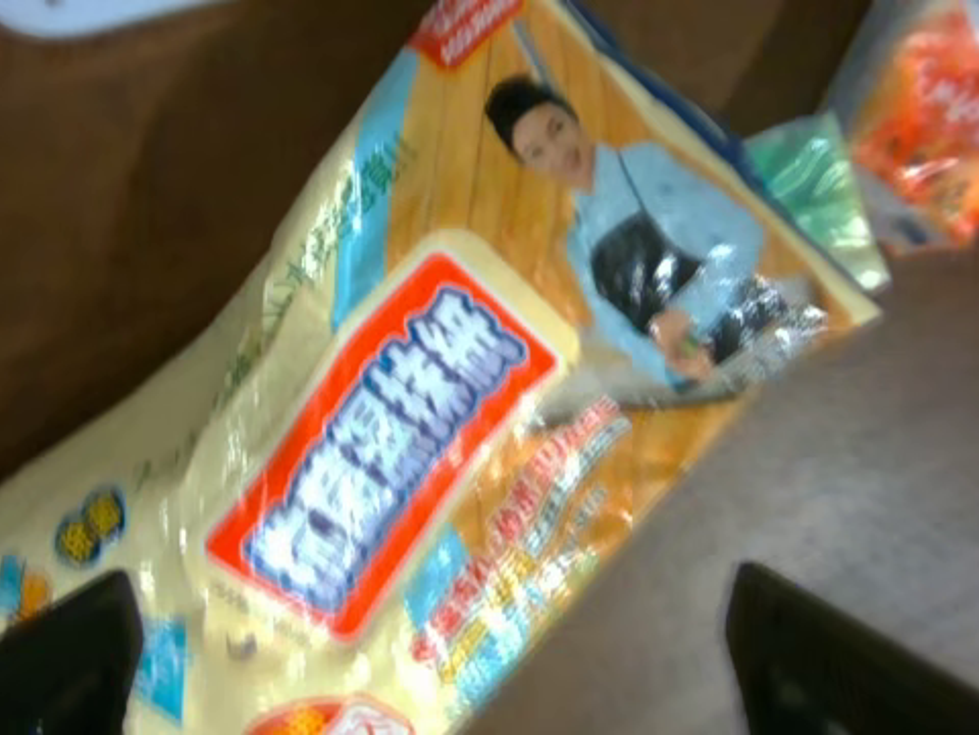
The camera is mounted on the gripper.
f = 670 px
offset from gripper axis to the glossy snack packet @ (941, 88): Right by 14.2 centimeters, then up by 6.2 centimeters
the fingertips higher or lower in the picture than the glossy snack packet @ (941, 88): Lower
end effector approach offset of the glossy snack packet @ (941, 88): 13.0 centimeters
